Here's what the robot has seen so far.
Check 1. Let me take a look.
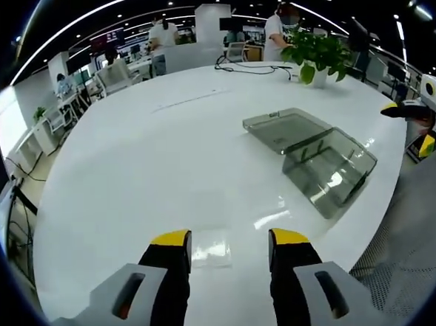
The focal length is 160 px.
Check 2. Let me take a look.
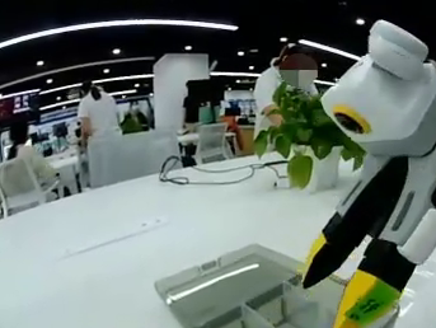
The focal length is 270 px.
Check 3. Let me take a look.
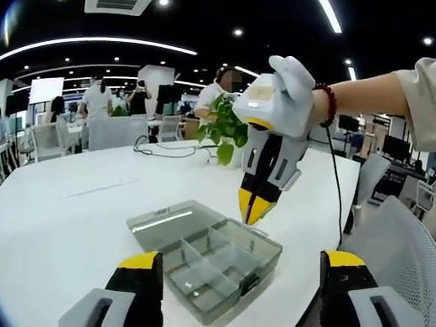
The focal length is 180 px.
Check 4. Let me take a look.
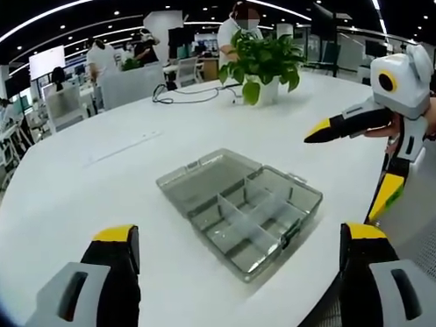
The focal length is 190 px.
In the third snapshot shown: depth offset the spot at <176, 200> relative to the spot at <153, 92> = -460.0 cm
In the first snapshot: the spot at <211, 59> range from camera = 99.3 cm
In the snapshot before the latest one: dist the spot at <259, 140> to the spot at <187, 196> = 32.0 cm
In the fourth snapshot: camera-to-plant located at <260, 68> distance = 60.3 cm
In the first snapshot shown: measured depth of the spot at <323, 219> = 16.8 cm
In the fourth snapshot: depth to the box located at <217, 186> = 30.3 cm
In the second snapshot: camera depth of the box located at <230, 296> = 26.8 cm
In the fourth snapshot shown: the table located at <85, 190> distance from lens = 35.3 cm
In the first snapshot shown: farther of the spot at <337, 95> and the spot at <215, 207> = the spot at <337, 95>
